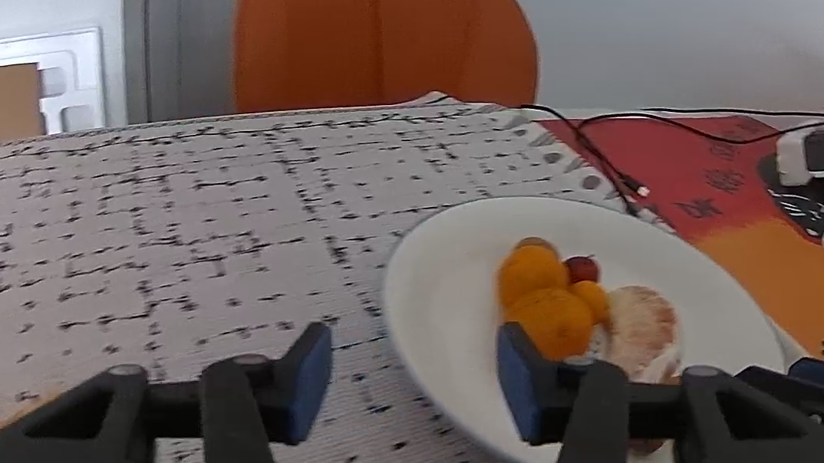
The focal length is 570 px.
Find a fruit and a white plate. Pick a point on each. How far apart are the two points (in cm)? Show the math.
Fruit: at (531, 267), depth: about 27.7 cm
White plate: at (442, 312), depth: about 27.3 cm
Gap in the image plane: about 4.9 cm
Depth gap = 27.7 - 27.3 = 0.4 cm
Total distance = sqrt(gap in the image plane^2 + depth gap^2) = sqrt(4.9^2 + 0.4^2) = 4.9 cm
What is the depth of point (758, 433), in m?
0.076
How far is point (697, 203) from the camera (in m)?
0.477
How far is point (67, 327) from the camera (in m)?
0.235
